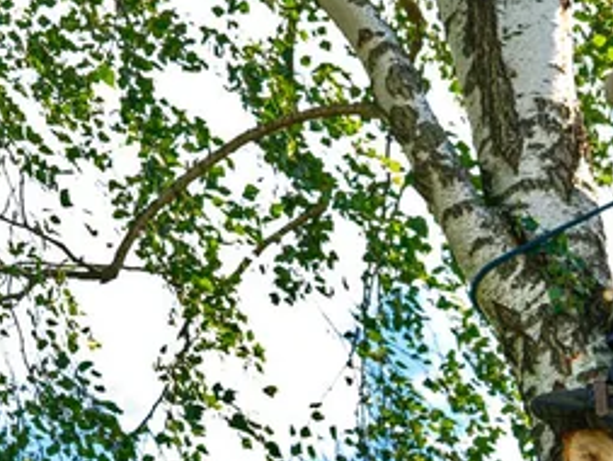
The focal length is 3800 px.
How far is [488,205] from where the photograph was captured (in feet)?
27.8

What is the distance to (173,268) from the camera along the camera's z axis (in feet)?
40.5

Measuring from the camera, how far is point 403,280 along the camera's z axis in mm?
12259

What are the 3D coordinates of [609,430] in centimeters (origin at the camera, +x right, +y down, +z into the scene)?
(59, 39, 747)

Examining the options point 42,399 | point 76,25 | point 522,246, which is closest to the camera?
point 522,246

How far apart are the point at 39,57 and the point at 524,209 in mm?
5484

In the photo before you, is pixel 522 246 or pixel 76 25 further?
pixel 76 25

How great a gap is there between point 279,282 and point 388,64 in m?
3.46

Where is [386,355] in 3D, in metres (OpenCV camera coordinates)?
(0.25, 0.38, 11.72)

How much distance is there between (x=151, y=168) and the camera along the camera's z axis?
13192 mm

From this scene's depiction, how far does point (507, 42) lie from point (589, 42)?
3.08 metres

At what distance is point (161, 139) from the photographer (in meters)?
13.2

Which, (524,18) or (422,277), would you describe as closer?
(524,18)

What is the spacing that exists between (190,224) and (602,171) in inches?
112

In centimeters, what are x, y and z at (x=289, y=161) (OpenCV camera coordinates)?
(-6, -23, 1275)

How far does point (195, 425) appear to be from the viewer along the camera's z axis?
1191 cm

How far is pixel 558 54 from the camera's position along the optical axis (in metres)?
8.81

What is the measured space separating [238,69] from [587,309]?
6162 millimetres

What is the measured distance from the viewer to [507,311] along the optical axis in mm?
8041

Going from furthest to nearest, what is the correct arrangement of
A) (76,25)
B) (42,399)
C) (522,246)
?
(76,25)
(42,399)
(522,246)

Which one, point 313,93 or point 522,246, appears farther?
point 313,93

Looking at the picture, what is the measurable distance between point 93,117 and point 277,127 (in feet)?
9.92

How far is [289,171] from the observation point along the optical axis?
12784 millimetres
